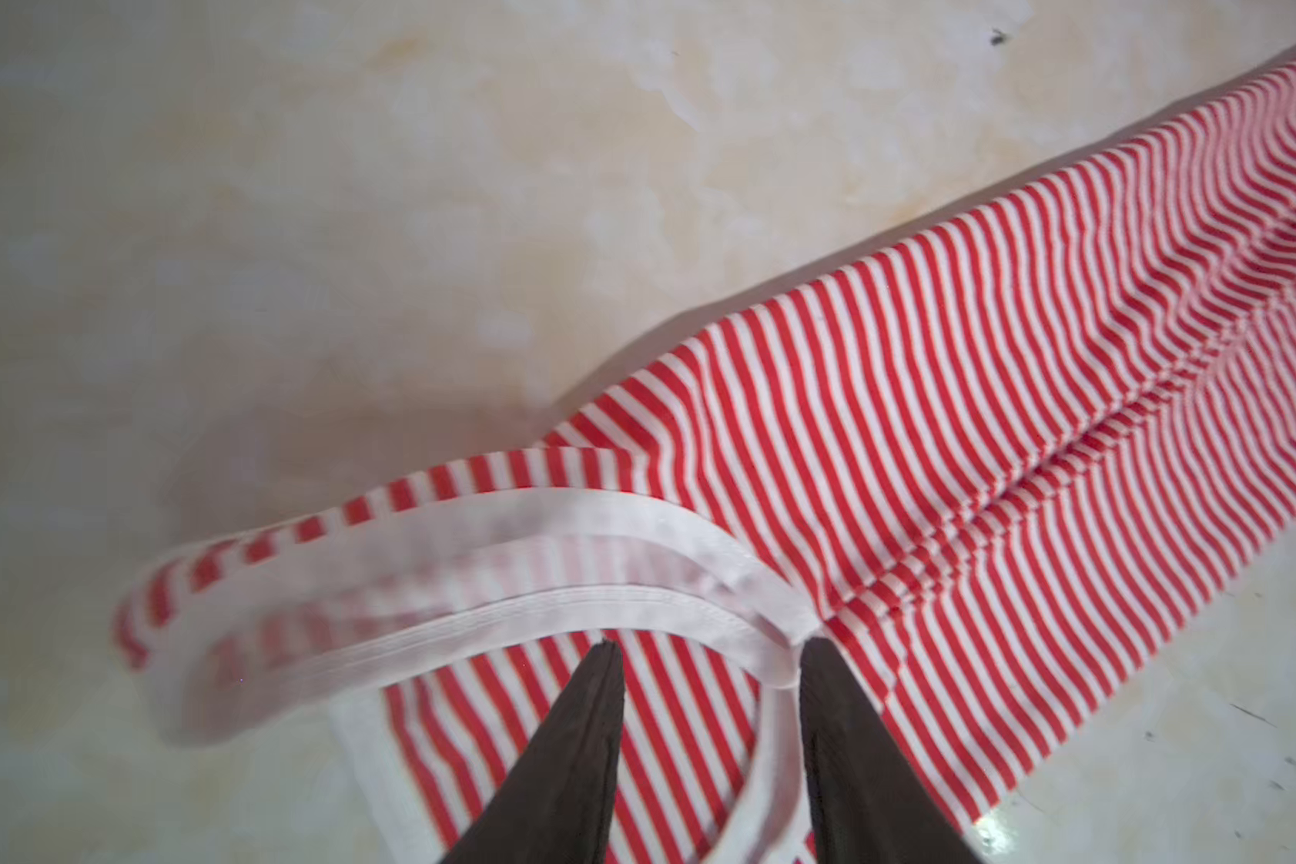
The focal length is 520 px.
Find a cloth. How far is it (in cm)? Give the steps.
Pixel: (978, 454)
Edges: (763, 302), (988, 808)
Size in the image = √((988 - 763)² + (808 - 302)²) = 554 px
Real size ≈ 20.3 cm
Depth = focal length · real size / size in the image = 520 · 20.3 / 554 = 19.1 cm
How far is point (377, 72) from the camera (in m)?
0.153
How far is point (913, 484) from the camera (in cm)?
19.8
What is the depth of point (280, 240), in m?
0.147
